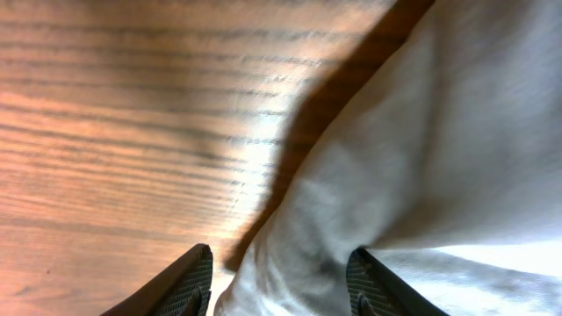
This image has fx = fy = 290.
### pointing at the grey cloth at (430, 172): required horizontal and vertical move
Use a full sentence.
The in-plane displacement between the gripper axis and the grey cloth at (430, 172) amounts to 1.8 inches to the right and 1.2 inches up.

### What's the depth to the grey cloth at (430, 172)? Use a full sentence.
Along the camera's viewing axis, the grey cloth at (430, 172) is 3.3 inches out.

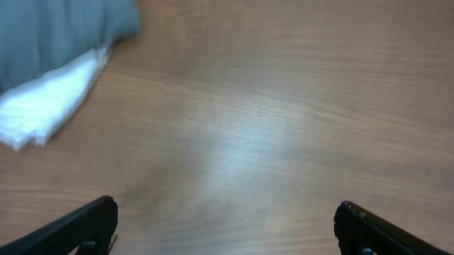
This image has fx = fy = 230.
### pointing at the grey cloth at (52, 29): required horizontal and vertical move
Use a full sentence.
The in-plane displacement between the gripper axis and the grey cloth at (52, 29) amounts to 7.5 inches to the left and 2.4 inches up.

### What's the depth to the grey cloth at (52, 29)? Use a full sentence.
Along the camera's viewing axis, the grey cloth at (52, 29) is 9.7 inches out.

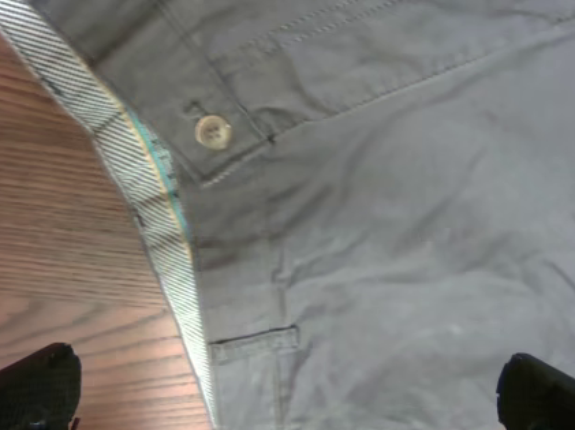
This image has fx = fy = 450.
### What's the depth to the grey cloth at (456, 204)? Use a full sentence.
Along the camera's viewing axis, the grey cloth at (456, 204) is 9.5 inches out.

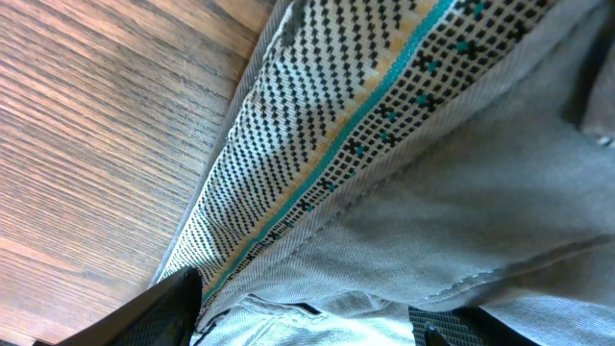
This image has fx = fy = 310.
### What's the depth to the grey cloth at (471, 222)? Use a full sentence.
Along the camera's viewing axis, the grey cloth at (471, 222) is 2.7 inches out.

